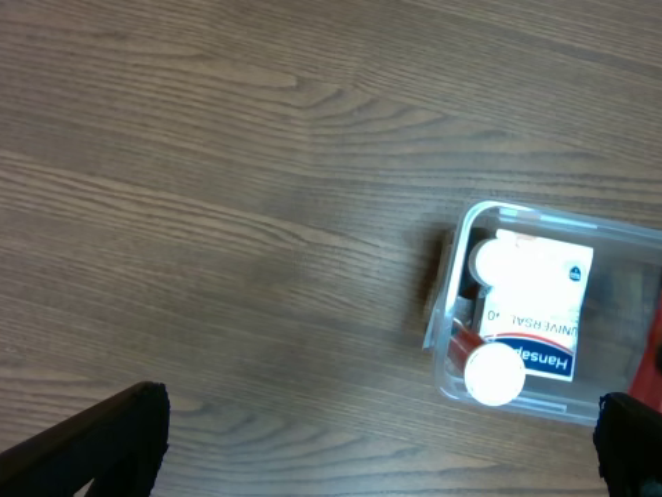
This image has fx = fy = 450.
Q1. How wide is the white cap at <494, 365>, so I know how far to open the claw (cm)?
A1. 3.3

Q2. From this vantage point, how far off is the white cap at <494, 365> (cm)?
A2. 24.4

